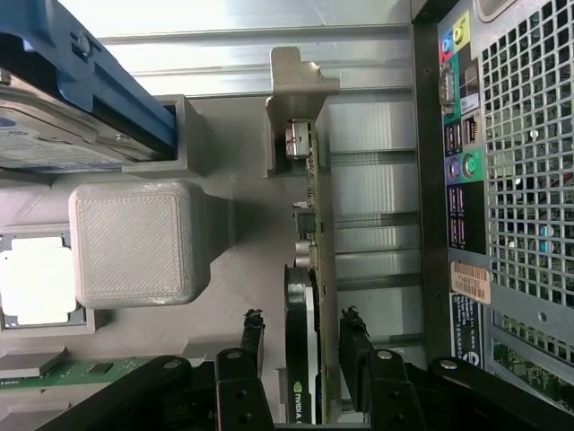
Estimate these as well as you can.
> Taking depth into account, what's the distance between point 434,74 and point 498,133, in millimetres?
approx 64 millimetres
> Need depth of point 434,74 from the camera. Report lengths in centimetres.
Roughly 20.5 centimetres.
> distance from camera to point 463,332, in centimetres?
The camera is 21.2 centimetres from point 463,332.
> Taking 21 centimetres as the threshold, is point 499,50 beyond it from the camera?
No
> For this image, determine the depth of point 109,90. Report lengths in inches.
4.3 inches.
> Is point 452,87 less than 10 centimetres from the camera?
No
